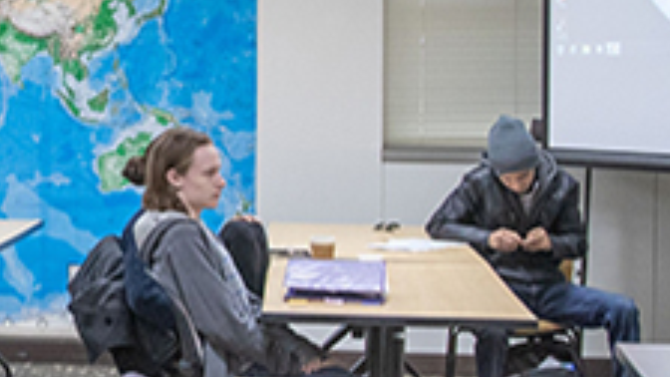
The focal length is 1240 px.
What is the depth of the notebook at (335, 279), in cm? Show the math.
Endpoints: (284, 277), (387, 281)
Actual size ≈ 29.9 cm
Size in the image = √((387 - 284)² + (281 - 277)²) = 103 px
Distance from the camera = focal length × actual size / size in the image = 1240 × 29.9 / 103 = 360.0 cm
